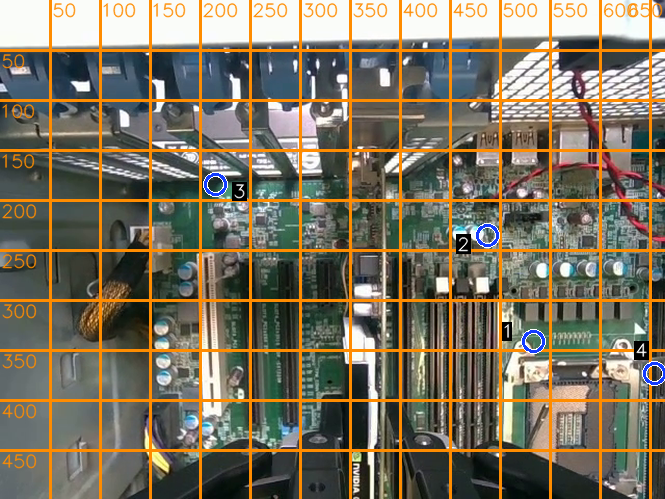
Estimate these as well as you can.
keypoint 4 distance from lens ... 23 centimeters
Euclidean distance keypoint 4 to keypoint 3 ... 26 centimeters
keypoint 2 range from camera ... 22 centimeters
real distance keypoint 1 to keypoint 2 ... 6 centimeters
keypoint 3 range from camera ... 22 centimeters
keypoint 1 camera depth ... 23 centimeters
